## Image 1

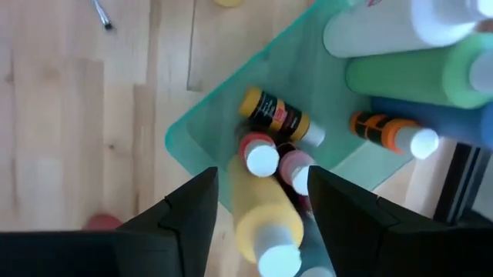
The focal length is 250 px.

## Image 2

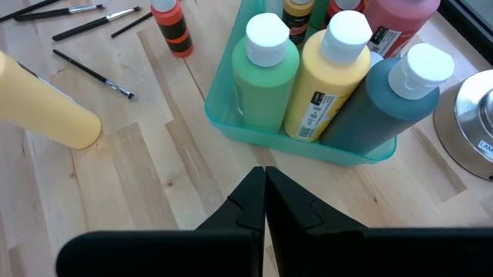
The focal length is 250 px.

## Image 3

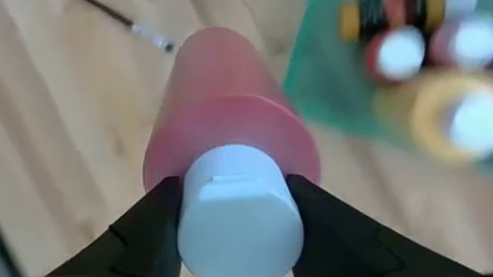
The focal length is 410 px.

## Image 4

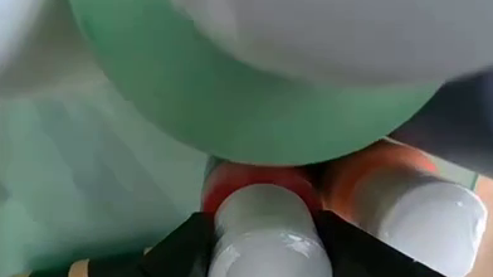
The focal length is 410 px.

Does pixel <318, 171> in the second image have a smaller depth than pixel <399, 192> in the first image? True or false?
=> true
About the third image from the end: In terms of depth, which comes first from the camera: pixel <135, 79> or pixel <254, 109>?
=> pixel <254, 109>
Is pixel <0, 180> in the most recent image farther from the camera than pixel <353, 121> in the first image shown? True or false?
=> false
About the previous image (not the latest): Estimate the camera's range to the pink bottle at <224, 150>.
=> roughly 10.4 cm
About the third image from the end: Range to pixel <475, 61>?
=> roughly 33.0 cm
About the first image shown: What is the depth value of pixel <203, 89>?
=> roughly 28.2 cm
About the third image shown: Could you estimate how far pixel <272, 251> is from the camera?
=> roughly 8.9 cm
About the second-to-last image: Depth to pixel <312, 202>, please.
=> roughly 9.1 cm
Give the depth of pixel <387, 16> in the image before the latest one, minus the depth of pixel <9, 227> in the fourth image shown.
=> 14.3 cm
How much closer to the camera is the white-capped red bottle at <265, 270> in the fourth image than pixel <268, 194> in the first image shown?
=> 10.0 cm
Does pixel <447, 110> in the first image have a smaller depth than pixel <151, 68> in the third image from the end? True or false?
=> true
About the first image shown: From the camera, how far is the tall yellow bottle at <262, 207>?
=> roughly 17.2 cm
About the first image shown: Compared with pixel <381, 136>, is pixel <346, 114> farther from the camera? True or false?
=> true
